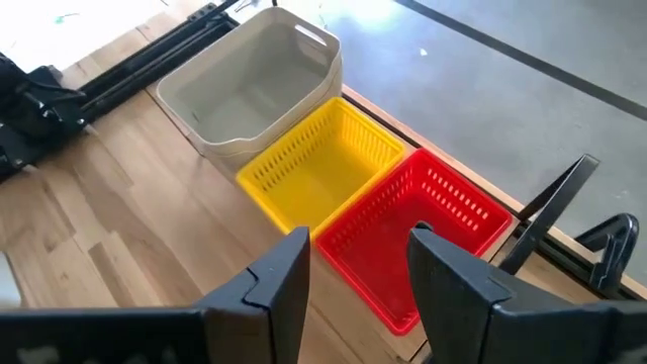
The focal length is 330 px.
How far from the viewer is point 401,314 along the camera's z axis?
0.339m

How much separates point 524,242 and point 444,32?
1.947 metres

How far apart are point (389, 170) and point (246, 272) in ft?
0.932

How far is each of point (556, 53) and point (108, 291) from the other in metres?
2.108

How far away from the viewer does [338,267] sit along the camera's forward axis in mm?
305

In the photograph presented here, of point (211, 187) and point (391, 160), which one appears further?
point (211, 187)

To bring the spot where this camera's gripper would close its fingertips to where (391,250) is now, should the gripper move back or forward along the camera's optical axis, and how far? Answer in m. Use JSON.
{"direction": "forward", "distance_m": 0.262}

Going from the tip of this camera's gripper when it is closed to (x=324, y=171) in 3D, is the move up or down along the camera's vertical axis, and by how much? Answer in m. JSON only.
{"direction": "up", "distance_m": 0.034}

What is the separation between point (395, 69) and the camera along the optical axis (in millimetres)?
1761

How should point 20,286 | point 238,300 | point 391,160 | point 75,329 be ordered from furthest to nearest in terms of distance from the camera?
1. point 20,286
2. point 391,160
3. point 238,300
4. point 75,329

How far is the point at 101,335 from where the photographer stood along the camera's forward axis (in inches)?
1.36

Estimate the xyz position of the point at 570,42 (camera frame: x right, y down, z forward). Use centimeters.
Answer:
(127.5, -74.5, 171.7)

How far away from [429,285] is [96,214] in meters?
0.553

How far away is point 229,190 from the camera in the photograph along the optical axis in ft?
1.596

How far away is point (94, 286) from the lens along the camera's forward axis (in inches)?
17.07

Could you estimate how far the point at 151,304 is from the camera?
0.414m

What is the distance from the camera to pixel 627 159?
1350mm

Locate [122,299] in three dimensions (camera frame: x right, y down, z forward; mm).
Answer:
(-269, 151, 421)

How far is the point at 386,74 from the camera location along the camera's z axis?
5.732 ft

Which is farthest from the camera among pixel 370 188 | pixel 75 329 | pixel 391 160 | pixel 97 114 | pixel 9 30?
pixel 9 30

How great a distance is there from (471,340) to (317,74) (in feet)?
1.464

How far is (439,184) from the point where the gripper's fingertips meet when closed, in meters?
0.275

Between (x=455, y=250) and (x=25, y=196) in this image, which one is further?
(x=25, y=196)

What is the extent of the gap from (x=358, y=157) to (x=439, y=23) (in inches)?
72.30

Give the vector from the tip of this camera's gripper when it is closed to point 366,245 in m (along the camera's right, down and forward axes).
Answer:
(0.031, 0.052, 0.266)

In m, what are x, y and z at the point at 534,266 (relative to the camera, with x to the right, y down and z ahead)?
(0.242, 0.098, 0.385)
